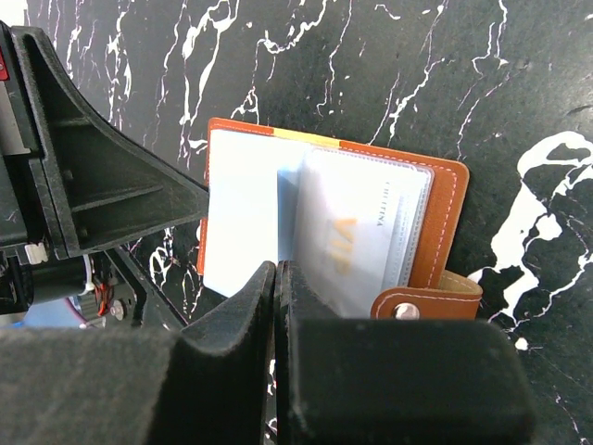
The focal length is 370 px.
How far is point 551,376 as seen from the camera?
0.413 ft

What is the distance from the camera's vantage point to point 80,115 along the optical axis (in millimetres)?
163

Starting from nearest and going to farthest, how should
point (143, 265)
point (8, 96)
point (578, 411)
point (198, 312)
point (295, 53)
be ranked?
point (578, 411)
point (8, 96)
point (295, 53)
point (198, 312)
point (143, 265)

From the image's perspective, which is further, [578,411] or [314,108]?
[314,108]

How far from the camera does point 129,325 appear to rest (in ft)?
1.083

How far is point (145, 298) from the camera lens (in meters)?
0.319

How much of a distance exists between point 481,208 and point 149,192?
0.519 ft

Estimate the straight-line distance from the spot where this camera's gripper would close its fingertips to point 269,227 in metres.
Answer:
0.045

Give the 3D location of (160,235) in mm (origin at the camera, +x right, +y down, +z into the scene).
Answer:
(-108, 7, 287)

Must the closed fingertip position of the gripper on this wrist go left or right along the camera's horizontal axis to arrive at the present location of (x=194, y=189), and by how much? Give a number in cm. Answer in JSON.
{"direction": "left", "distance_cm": 5.1}

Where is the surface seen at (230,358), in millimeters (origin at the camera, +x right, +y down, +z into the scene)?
(-8, 16, 45)

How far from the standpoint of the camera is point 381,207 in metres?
0.146

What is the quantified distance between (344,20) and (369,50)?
0.020 m

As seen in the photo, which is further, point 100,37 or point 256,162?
point 100,37

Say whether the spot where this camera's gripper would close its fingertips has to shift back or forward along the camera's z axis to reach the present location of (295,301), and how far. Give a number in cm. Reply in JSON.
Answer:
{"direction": "back", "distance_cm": 5.3}

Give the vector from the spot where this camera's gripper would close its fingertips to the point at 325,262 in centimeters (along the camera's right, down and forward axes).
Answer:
(2.1, 0.0, 1.9)

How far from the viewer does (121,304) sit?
336 millimetres

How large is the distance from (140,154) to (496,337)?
0.185m

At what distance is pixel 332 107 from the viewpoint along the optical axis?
171 millimetres

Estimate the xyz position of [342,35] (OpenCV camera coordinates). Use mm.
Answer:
(20, -86, 163)

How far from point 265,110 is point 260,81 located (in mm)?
16

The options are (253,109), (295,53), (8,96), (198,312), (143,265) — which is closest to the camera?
(8,96)

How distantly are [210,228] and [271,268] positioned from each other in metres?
0.098

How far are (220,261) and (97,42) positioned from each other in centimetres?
25.0

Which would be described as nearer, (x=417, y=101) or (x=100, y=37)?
(x=417, y=101)

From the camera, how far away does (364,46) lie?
0.157 m

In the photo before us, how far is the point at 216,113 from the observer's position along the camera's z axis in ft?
0.741
